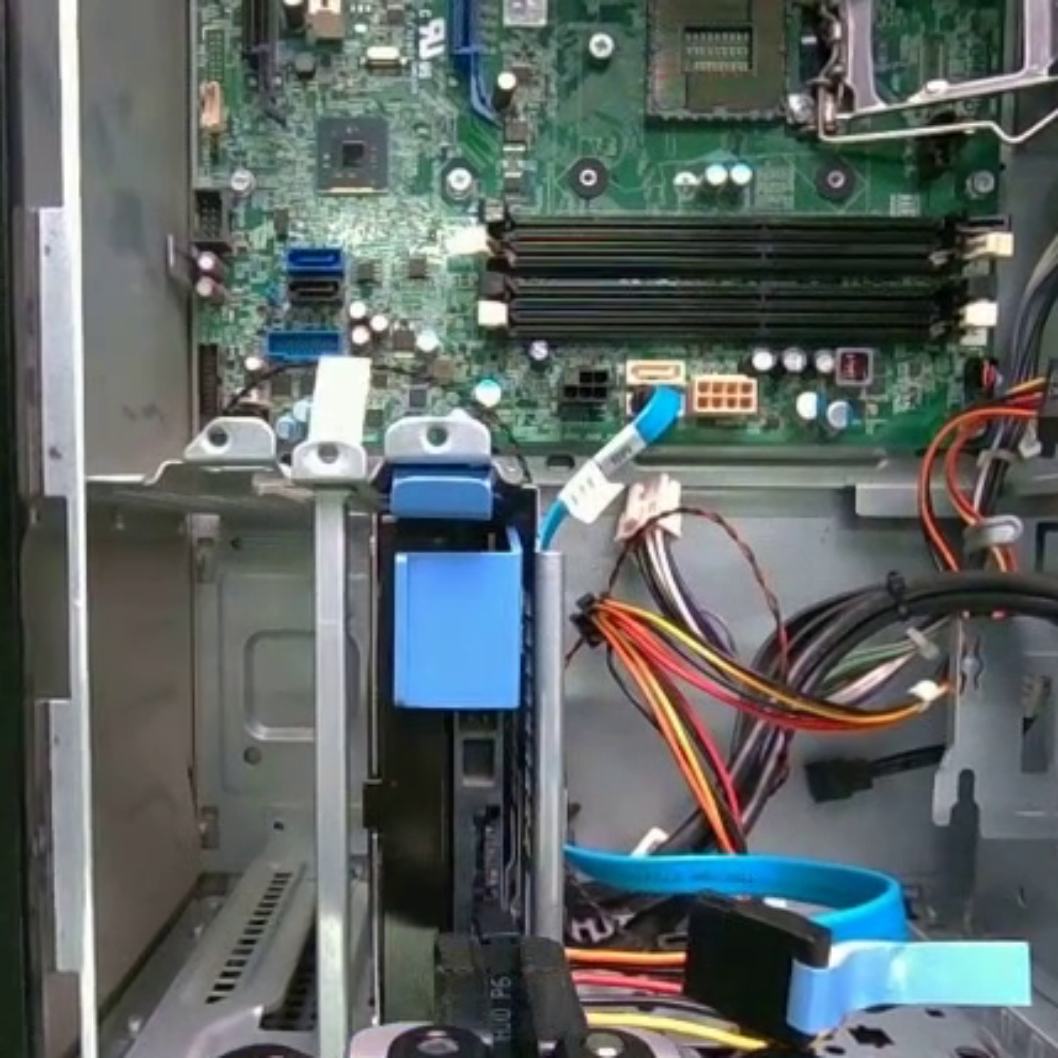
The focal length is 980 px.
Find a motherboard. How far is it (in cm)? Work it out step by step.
Position in the image: (558, 208)
Endpoints: (193, 226), (982, 226)
Size in pixels = 982 − 193 = 789 px
Actual size ≈ 23.2 cm
Depth = focal length × actual size ÷ size in pixels = 980 × 23.2 ÷ 789 = 28.8 cm
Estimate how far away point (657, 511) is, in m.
0.294
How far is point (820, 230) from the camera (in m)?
0.288
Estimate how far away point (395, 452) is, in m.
0.159
